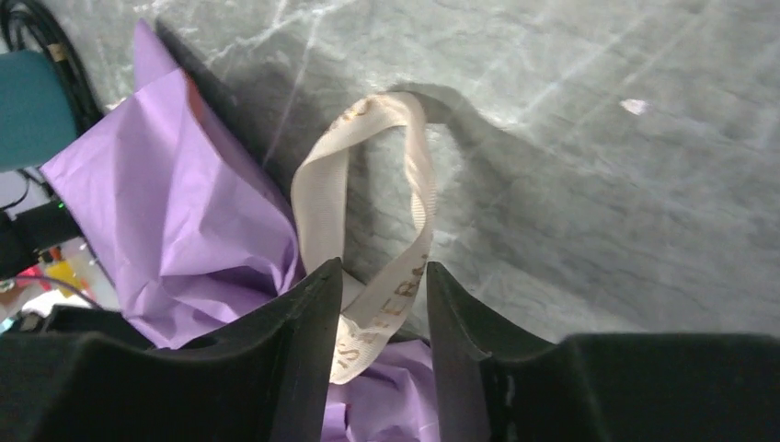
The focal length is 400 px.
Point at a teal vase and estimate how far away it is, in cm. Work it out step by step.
Pixel: (36, 115)
Opposite edges: (38, 53), (38, 165)
Size in pixels = 165 - 53 = 112 px
Physical size ~ 9.8 cm
Distance from the camera = focal length * physical size / size in pixels = 400 * 9.8 / 112 = 35.0 cm
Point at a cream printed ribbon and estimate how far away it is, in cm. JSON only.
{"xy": [377, 303], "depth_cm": 14.2}
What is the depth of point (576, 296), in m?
0.14
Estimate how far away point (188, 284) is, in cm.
18.6
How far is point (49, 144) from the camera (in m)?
0.36
